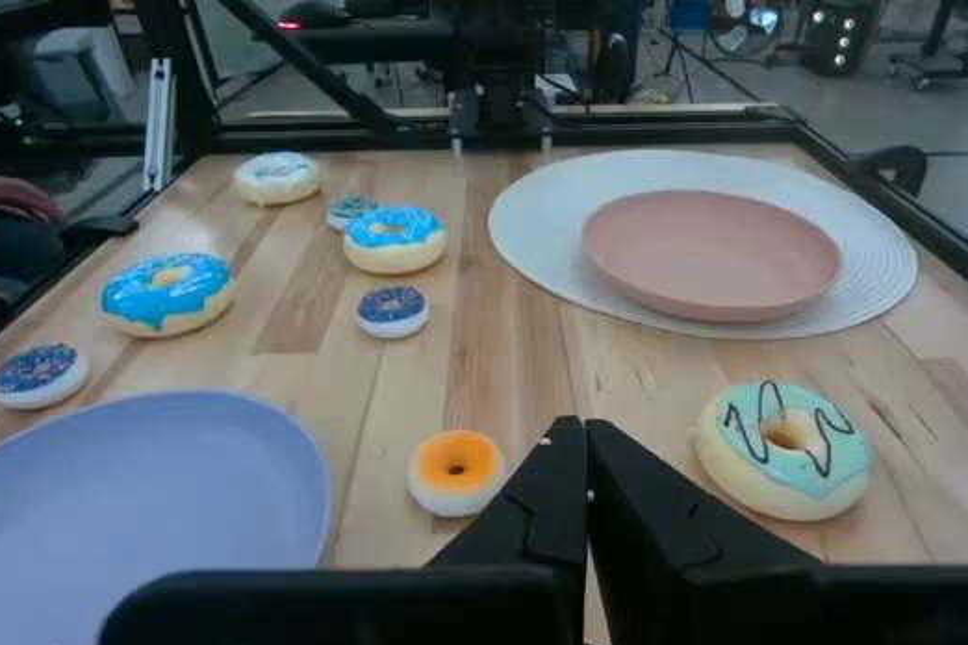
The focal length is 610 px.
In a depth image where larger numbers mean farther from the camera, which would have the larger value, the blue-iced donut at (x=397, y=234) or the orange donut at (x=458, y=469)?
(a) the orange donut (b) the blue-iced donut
(b) the blue-iced donut

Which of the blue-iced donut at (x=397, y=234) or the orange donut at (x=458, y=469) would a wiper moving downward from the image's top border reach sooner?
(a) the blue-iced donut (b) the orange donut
(a) the blue-iced donut

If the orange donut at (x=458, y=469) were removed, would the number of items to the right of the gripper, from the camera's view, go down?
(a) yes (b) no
(b) no

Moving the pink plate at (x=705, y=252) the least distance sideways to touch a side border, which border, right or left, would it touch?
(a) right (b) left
(a) right

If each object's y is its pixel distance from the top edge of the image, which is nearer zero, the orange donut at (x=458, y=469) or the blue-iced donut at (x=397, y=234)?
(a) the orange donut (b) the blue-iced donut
(b) the blue-iced donut

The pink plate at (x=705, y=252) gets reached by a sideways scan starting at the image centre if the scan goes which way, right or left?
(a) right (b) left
(a) right

